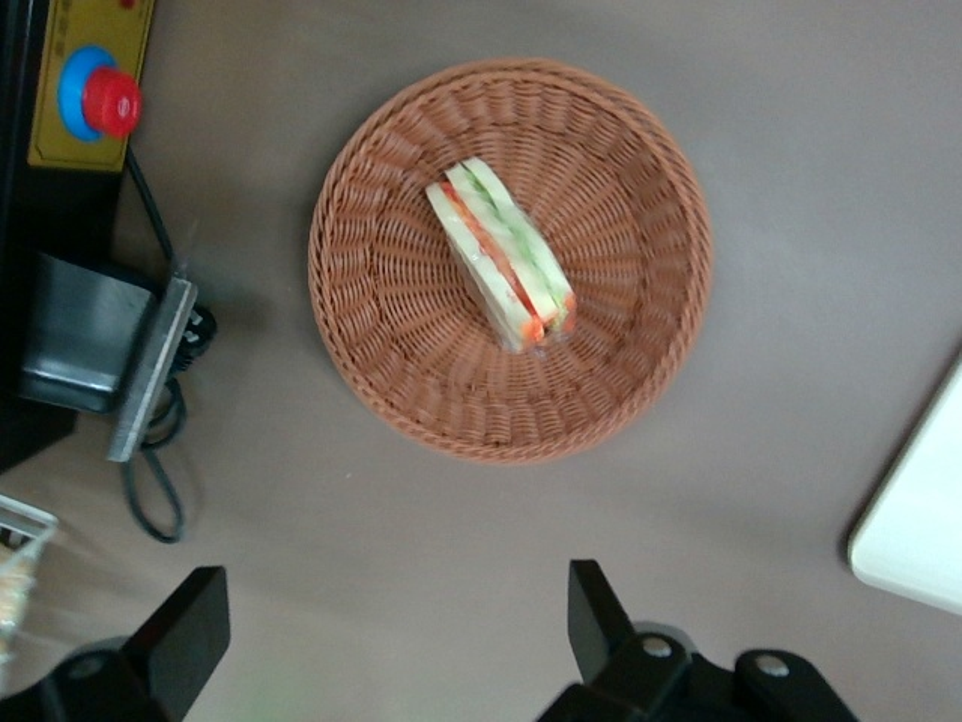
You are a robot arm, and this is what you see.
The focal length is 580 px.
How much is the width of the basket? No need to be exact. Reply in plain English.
Just about 29 centimetres.

